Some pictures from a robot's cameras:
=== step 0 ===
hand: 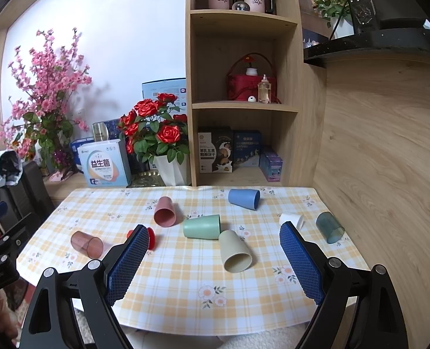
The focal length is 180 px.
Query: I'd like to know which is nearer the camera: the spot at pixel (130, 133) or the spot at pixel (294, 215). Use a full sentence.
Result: Of the spot at pixel (130, 133) and the spot at pixel (294, 215), the camera is closer to the spot at pixel (294, 215).
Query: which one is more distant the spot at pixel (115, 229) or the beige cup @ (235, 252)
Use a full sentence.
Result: As for the spot at pixel (115, 229) and the beige cup @ (235, 252), the farther away is the spot at pixel (115, 229).
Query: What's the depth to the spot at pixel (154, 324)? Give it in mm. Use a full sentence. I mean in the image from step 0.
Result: The spot at pixel (154, 324) sits 269 millimetres from the camera.
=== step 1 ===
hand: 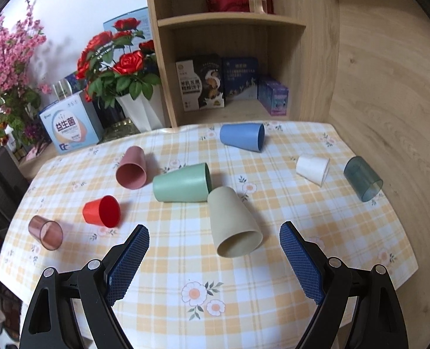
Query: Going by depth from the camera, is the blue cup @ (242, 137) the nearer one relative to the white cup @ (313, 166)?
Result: no
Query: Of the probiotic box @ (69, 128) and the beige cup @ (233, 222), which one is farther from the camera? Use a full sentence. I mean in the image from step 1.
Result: In terms of distance to the camera, between the beige cup @ (233, 222) and the probiotic box @ (69, 128) the larger belongs to the probiotic box.
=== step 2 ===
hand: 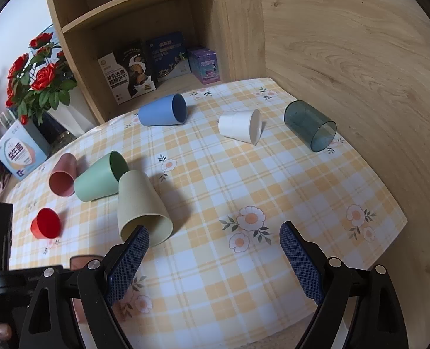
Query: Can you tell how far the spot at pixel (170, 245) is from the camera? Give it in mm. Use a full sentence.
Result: Relative to the camera, the spot at pixel (170, 245) sits at a depth of 234 millimetres.
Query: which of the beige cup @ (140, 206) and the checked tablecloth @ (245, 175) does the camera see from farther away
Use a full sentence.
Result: For the beige cup @ (140, 206) versus the checked tablecloth @ (245, 175), the deeper object is the checked tablecloth.
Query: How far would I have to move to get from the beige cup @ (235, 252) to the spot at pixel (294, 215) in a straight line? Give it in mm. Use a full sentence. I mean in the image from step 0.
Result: The spot at pixel (294, 215) lies at a distance from the beige cup @ (235, 252) of about 242 millimetres.
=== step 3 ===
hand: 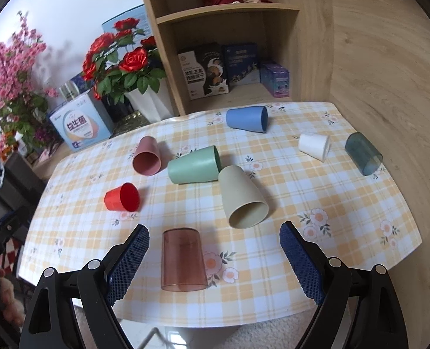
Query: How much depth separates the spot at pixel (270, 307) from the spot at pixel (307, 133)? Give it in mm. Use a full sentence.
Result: The offset in depth of the spot at pixel (307, 133) relative to the spot at pixel (270, 307) is 166 millimetres.
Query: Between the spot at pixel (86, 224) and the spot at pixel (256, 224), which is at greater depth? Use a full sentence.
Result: Comparing the spot at pixel (256, 224) and the spot at pixel (86, 224), the more distant object is the spot at pixel (86, 224).
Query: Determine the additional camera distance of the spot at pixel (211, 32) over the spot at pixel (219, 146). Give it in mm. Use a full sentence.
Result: The depth of the spot at pixel (211, 32) exceeds that of the spot at pixel (219, 146) by 161 millimetres.
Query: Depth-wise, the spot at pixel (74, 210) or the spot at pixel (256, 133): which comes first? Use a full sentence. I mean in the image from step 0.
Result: Out of the spot at pixel (74, 210) and the spot at pixel (256, 133), closest to the camera is the spot at pixel (74, 210).
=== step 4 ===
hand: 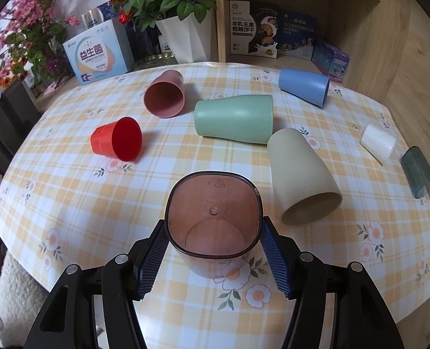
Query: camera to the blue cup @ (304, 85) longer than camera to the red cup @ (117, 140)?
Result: yes
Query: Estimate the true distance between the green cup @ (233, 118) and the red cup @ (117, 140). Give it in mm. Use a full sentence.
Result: The Euclidean distance from the green cup @ (233, 118) to the red cup @ (117, 140) measures 161 millimetres.
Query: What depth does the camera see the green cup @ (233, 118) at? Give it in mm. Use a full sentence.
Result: The green cup @ (233, 118) appears at a camera distance of 227 millimetres.
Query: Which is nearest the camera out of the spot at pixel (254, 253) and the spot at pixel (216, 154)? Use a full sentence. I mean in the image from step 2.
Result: Checking the spot at pixel (254, 253) against the spot at pixel (216, 154), the one with less depth is the spot at pixel (254, 253).
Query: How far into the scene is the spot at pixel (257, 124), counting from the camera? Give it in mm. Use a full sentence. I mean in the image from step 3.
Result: The distance between the camera and the spot at pixel (257, 124) comes out to 443 millimetres.
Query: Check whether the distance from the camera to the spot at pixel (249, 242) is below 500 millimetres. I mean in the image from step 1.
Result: yes
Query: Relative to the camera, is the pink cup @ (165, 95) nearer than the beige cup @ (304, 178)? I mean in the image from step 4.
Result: no
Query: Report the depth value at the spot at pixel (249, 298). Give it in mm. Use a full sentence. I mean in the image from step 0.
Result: The depth at the spot at pixel (249, 298) is 337 millimetres.
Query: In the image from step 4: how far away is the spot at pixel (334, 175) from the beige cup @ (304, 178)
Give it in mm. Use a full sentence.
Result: The vector from the beige cup @ (304, 178) to the spot at pixel (334, 175) has a length of 123 millimetres.
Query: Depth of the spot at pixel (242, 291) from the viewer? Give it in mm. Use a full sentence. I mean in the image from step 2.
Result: The distance from the camera to the spot at pixel (242, 291) is 183 millimetres.
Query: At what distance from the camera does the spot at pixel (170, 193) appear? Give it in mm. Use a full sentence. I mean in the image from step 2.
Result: The distance between the lens and the spot at pixel (170, 193) is 290 millimetres.
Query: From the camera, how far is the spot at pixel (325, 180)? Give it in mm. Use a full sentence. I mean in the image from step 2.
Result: The depth at the spot at pixel (325, 180) is 264 millimetres.
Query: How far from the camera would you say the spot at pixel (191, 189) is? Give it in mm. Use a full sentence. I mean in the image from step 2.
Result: Looking through the camera, the spot at pixel (191, 189) is about 289 millimetres away.
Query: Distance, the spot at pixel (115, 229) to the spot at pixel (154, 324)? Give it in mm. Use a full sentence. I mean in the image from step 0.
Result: distance from the spot at pixel (115, 229) to the spot at pixel (154, 324) is roughly 365 millimetres
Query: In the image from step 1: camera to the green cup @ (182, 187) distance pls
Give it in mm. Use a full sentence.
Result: The z-distance from the camera to the green cup @ (182, 187) is 320 millimetres.
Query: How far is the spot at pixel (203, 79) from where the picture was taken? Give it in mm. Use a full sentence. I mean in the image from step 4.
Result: Looking through the camera, the spot at pixel (203, 79) is about 392 millimetres away.
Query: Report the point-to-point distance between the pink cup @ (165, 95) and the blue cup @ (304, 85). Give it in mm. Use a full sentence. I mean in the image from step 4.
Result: The distance of the pink cup @ (165, 95) from the blue cup @ (304, 85) is about 280 millimetres.
